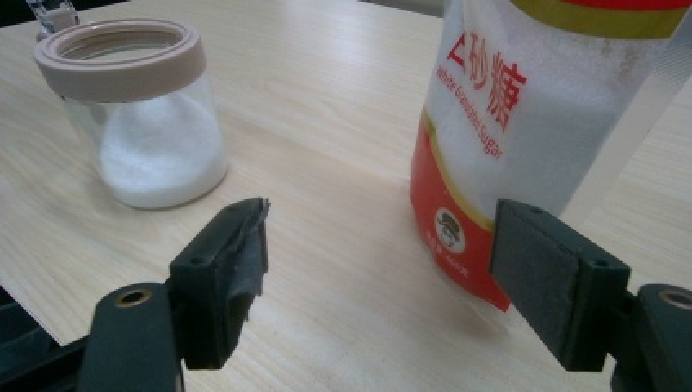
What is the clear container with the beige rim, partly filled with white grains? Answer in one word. Jar
Between the bag @ x=521, y=123 and the surface at x=124, y=66, what's closest to the camera? bag @ x=521, y=123
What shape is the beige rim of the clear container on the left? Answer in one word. Round
Can you tell how far the jar @ x=137, y=105 is from the camera, in metres? Digits only. 0.175
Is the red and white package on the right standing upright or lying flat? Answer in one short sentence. It is standing upright.
